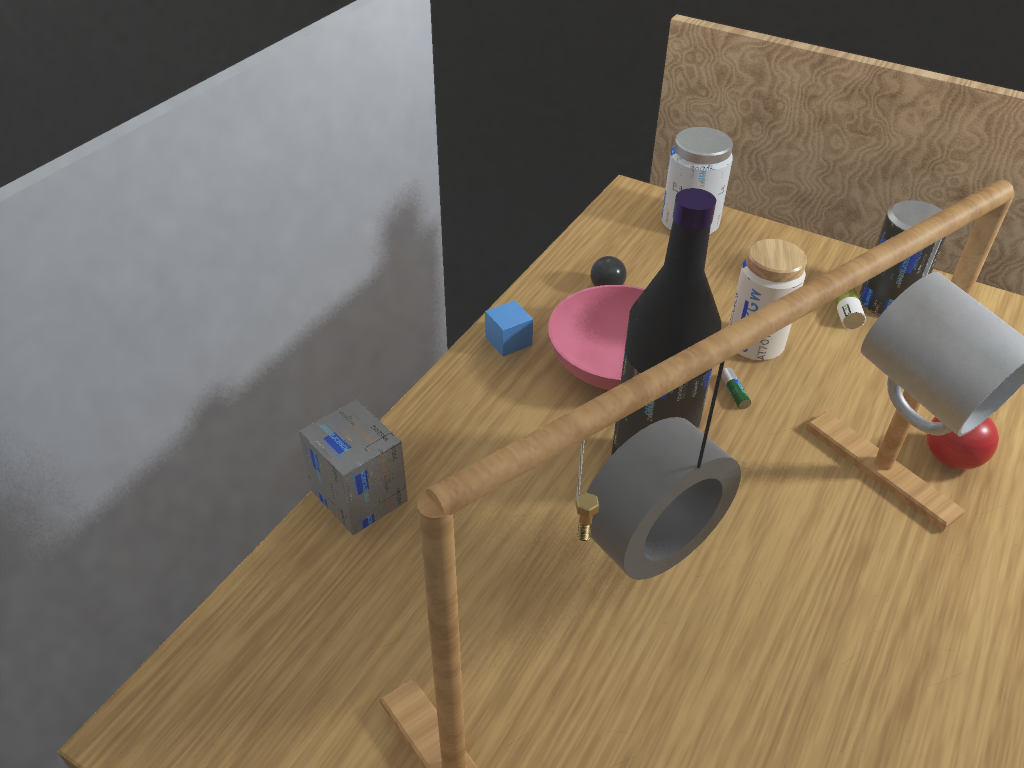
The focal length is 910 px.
> how about the point at (390, 221), is it farther than 100 cm from the camera
Yes.
> Is distance camera to the jar seen at (765, 285) smaller than 220 cm?
Yes.
> Would you say the bolt seen at (586, 512) or the point at (81, 650) is farther from the camera?
The point at (81, 650).
> How far does the block seen at (508, 328) lie from the point of view of this shot?
About 97.4 cm.
> What depth would a depth sensor at the camera report for the point at (949, 304)?
About 65.4 cm.
